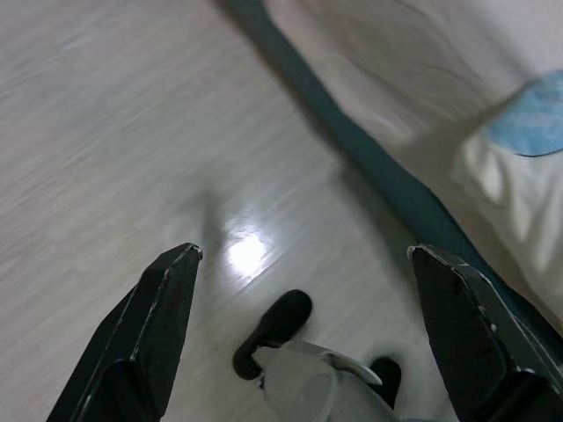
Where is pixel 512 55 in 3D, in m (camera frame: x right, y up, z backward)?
(0.194, 0.130, -0.302)

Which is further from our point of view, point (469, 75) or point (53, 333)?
point (53, 333)

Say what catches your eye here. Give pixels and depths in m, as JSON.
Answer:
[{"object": "pale wood floor", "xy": [114, 133], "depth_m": 0.642}]

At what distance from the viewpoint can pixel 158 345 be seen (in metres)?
0.076

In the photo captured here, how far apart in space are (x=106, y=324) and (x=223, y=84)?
659 millimetres

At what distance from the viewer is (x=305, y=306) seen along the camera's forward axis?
0.652 metres

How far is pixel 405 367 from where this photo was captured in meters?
0.673

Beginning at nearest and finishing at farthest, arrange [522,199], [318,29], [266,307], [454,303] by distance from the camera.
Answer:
[454,303]
[522,199]
[318,29]
[266,307]

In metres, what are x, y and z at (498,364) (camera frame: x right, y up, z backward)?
(0.041, -0.030, -0.069)

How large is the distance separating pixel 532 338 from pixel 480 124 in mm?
353

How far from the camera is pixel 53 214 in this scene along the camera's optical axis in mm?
613

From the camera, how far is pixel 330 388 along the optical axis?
11.49 inches

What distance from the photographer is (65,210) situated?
61.5cm

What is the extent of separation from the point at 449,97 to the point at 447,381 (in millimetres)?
356

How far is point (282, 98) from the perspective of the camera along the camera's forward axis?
2.239 feet

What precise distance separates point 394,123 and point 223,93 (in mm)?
345

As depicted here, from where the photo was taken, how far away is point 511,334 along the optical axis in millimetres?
70

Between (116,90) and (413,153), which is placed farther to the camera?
(116,90)
